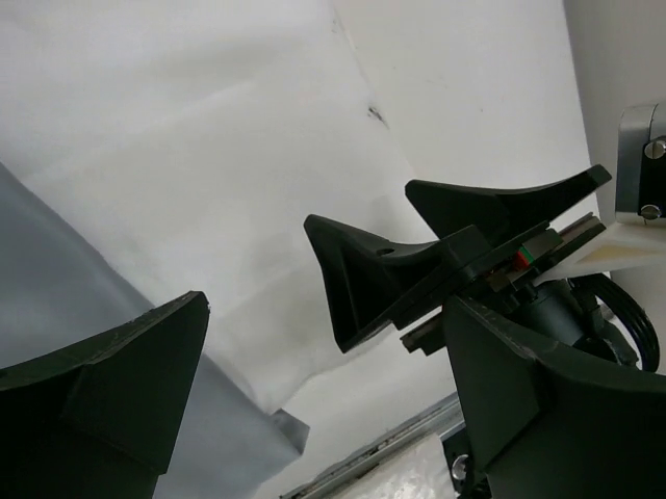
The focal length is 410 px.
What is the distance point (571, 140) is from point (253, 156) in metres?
0.455

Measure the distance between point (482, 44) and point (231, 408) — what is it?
18.54 inches

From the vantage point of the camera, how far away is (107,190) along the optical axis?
0.875 feet

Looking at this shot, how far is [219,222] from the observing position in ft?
1.000

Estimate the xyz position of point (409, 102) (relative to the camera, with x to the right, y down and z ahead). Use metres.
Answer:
(0.078, -0.163, 0.433)

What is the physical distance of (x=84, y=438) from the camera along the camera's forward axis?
7.7 cm

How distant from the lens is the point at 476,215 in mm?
253

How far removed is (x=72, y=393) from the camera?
0.241 ft

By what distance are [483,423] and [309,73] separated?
30.3 centimetres

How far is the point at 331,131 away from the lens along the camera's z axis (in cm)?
35.1

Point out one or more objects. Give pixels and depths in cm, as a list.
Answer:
- pillow (208,156): 29.5 cm
- pillowcase (52,281): 25.0 cm

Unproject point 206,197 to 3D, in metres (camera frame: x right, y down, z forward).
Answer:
(-0.095, -0.043, 0.298)

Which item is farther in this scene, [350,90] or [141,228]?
[350,90]

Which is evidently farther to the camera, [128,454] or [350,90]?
[350,90]

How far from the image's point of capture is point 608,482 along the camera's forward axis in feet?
0.200

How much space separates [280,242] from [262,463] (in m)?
0.187

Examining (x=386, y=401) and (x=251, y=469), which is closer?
(x=251, y=469)

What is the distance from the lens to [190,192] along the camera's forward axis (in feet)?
0.958
